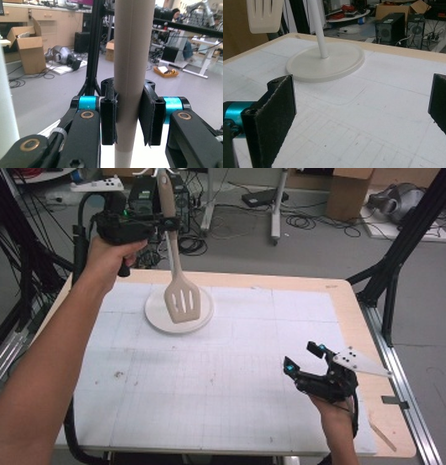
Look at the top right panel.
what is distance between point [332, 137] and the thin upright pole at [315, 15]
Give it in m.
Answer: 0.284 m.
Along the viewing direction, how far away is point [385, 126]? Give it in m.
Answer: 0.271 m.
please estimate depth for the thin upright pole at [315, 15]
Give it in m.
Answer: 0.424 m.
Check whether the distance from the camera to point [332, 137] is below 0.4 m.
Answer: Yes.
What depth would a depth sensor at the camera report for point [322, 55]? Give it in m.
Answer: 0.480 m.
Depth estimate for point [293, 159], please. Give it in m.
Answer: 0.254 m.
